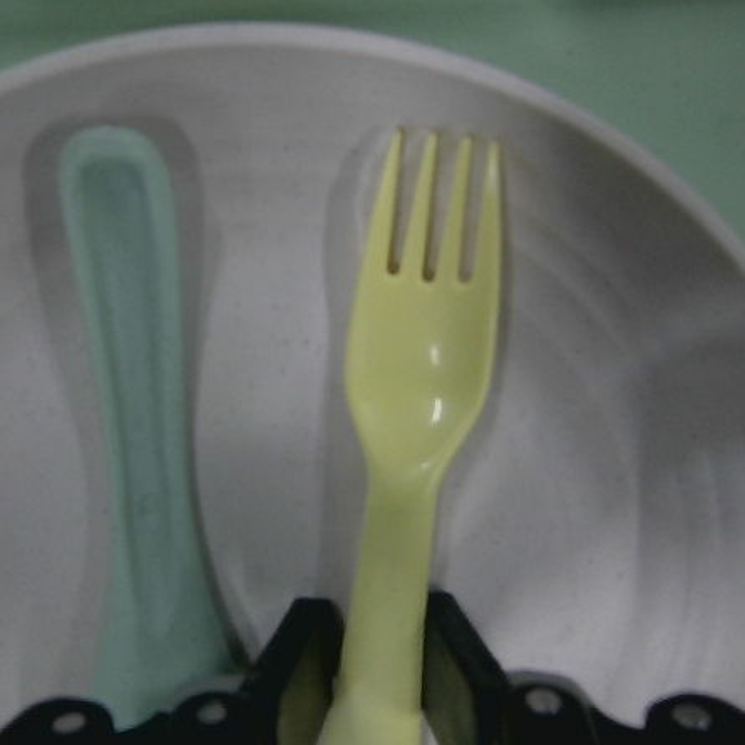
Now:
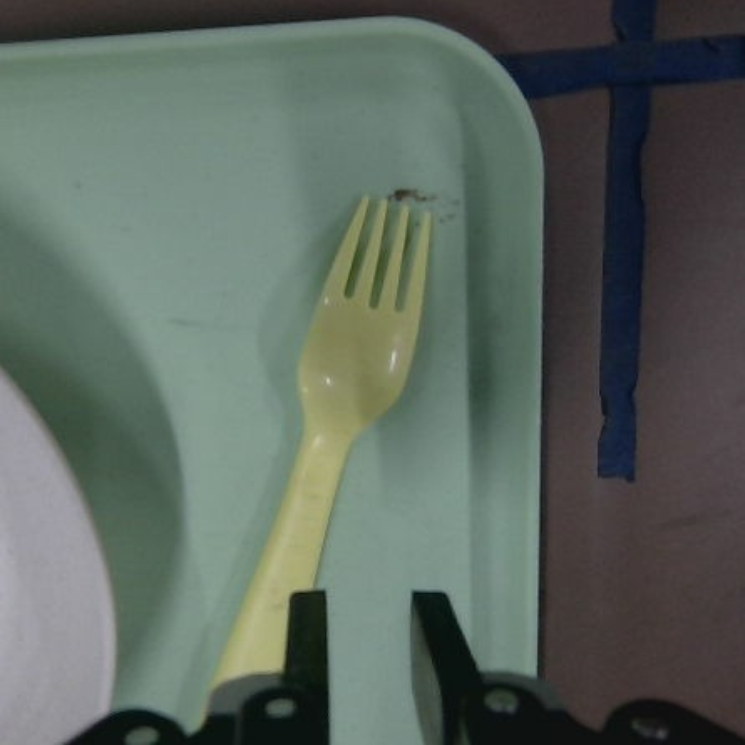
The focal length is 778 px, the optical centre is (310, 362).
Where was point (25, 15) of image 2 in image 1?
out of view
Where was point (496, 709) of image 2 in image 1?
on the gripper
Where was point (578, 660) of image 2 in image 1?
out of view
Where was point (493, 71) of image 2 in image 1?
out of view
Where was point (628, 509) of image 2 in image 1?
out of view
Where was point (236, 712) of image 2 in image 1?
on the gripper
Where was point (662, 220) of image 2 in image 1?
out of view
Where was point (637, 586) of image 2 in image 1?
out of view
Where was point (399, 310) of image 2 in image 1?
moved
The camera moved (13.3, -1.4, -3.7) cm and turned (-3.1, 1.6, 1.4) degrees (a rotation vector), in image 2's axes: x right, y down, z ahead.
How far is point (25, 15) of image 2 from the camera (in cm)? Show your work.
In image 1: out of view, so can't triangulate
Depth by eye ≈ 16.5 cm
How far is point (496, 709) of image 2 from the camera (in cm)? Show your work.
In image 1: it moves with the camera, so can't triangulate
Depth by eye ≈ 11.1 cm
